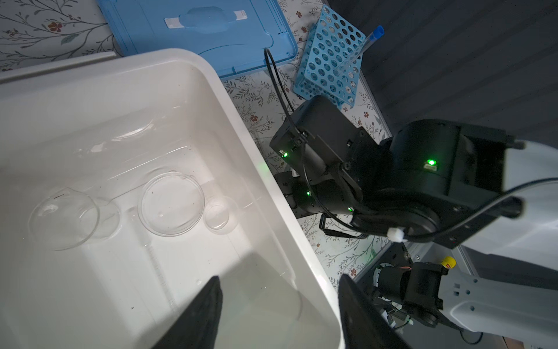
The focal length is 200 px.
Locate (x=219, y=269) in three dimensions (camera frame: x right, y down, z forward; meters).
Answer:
(-0.097, 0.144, 0.318)

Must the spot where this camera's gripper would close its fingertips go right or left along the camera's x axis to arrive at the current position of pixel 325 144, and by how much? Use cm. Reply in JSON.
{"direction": "right", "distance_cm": 3.9}

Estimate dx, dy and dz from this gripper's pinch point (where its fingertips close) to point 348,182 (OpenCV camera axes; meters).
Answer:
(0.061, -0.045, 0.076)

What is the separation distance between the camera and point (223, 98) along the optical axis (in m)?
0.199

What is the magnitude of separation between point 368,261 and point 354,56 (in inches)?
15.95

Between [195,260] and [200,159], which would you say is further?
[200,159]

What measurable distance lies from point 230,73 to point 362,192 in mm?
342

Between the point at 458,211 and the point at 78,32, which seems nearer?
the point at 458,211

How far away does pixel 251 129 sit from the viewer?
15.22 inches

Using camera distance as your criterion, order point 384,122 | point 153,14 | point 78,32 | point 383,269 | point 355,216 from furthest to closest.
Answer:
point 384,122 > point 383,269 > point 153,14 > point 78,32 > point 355,216

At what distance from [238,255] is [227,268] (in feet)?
0.079

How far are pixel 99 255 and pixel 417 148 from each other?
0.386 m

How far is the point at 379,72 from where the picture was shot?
22.31 inches

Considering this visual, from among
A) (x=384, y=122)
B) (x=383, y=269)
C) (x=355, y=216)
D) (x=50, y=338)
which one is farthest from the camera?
(x=384, y=122)

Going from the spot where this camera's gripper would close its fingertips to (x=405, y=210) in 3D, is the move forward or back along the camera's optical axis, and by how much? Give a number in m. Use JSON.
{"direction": "forward", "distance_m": 0.044}

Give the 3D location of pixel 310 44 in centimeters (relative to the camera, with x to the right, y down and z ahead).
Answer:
(6.8, -26.5, 42.7)

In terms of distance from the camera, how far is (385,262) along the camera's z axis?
1.452 ft

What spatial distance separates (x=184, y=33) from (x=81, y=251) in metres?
0.367

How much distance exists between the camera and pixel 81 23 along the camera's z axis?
30.9cm

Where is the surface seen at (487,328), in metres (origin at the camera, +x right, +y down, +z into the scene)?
(0.270, 0.186, 0.253)

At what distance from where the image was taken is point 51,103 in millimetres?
153

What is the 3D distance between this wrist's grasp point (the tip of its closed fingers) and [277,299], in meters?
0.238

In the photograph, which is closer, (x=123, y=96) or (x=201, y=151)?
(x=123, y=96)

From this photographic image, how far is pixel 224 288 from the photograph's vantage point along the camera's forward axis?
1.034ft

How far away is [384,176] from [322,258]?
0.933 ft

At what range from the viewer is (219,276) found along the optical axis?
316mm

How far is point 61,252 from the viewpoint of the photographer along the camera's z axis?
25.3 cm
